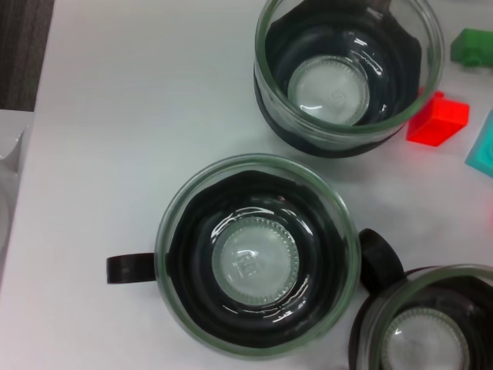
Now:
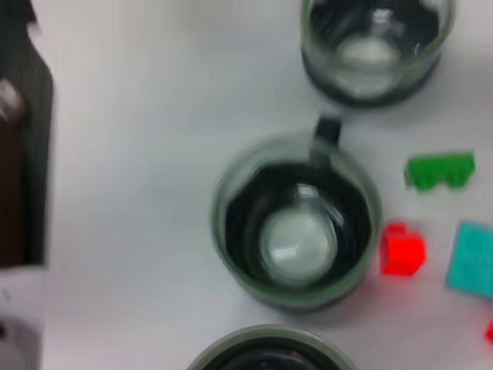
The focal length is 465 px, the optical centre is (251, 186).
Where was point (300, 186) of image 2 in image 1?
[347, 34]
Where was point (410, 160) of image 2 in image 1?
[464, 32]
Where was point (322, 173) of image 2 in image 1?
[378, 19]
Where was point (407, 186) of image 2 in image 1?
[452, 62]
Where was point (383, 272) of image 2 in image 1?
[408, 139]
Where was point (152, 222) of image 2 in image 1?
[173, 43]
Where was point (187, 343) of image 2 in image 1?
[195, 172]
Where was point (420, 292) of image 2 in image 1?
[438, 166]
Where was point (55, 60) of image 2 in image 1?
out of view
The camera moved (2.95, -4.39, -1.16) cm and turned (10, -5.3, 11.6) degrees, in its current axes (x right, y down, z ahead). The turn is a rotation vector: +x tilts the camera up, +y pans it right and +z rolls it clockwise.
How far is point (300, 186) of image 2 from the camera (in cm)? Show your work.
Match in image 1: (347, 34)
Lens distortion: small
With the camera's turn undone = (347, 34) rotated by (-10, 5.3, -11.6) degrees = (363, 97)
Shift in y = 97 - 186 = -89 px
Pixels from centre = 97 - 186 = -89 px
Depth = (focal length * move down - pixels from centre * move ahead) / shift = (465 * (-4.39) - (-89) * (-1.16)) / (-89) = (-2041.35 - 103.24) / (-89) = -2144.59 / (-89) = 24.1 cm
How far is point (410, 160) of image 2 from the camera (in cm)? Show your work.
Match in image 1: (464, 32)
Lens distortion: small
With the camera's turn undone = (464, 32) rotated by (-10, 5.3, -11.6) degrees = (478, 70)
Shift in y = 70 - 160 = -90 px
Pixels from centre = 70 - 186 = -116 px
Depth = (focal length * move down - pixels from centre * move ahead) / shift = (465 * (-4.39) - (-116) * (-1.16)) / (-90) = (-2041.35 - 134.56) / (-90) = -2175.91 / (-90) = 24.2 cm
